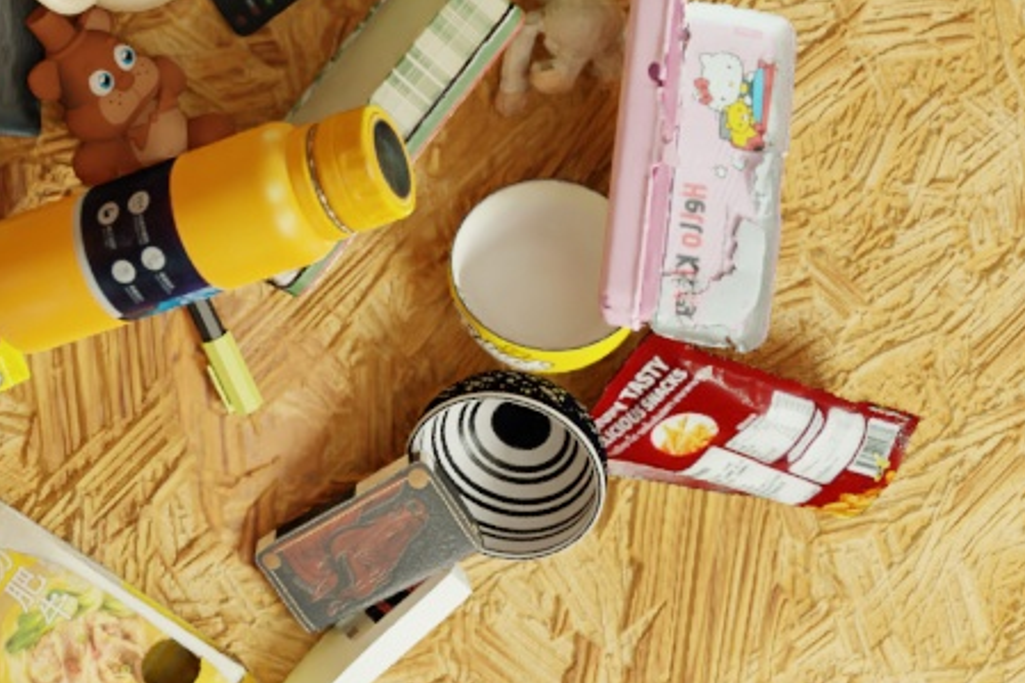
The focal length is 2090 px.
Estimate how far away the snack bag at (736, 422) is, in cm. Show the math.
Endpoints: (601, 392), (888, 480)
Actual size ≈ 18.6 cm
Apparent size = √((888 - 601)² + (480 - 392)²) = 300 px
Depth = focal length × actual size / apparent size = 2090 × 18.6 / 300 = 129.6 cm
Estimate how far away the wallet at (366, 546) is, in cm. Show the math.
Endpoints: (273, 589), (454, 499)
Actual size ≈ 12.2 cm
Apparent size = √((454 - 273)² + (589 - 499)²) = 202 px
Depth = focal length × actual size / apparent size = 2090 × 12.2 / 202 = 126.2 cm
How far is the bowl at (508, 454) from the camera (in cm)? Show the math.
Endpoints: (459, 381), (580, 541)
Actual size ≈ 12.1 cm
Apparent size = √((580 - 459)² + (541 - 381)²) = 201 px
Depth = focal length × actual size / apparent size = 2090 × 12.1 / 201 = 125.8 cm
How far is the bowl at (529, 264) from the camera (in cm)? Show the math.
Endpoints: (538, 179), (538, 373)
Actual size ≈ 11.6 cm
Apparent size = 373 - 179 = 194 px
Depth = focal length × actual size / apparent size = 2090 × 11.6 / 194 = 125.0 cm
